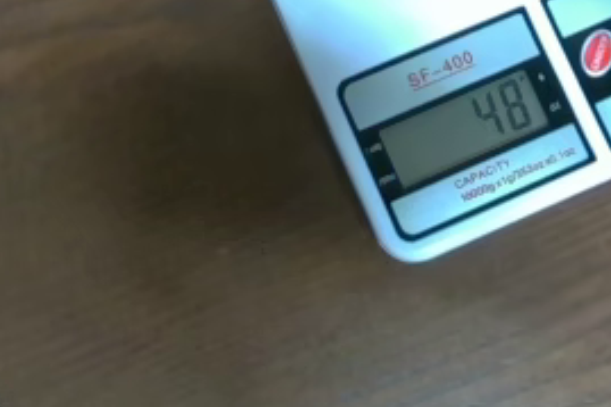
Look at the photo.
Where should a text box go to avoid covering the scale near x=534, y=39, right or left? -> left
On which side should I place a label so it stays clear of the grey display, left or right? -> left
